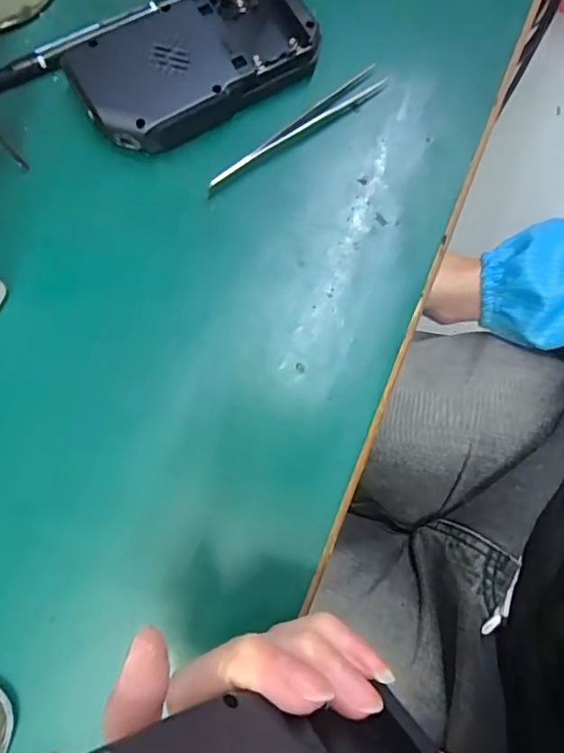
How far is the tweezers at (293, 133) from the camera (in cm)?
25.6
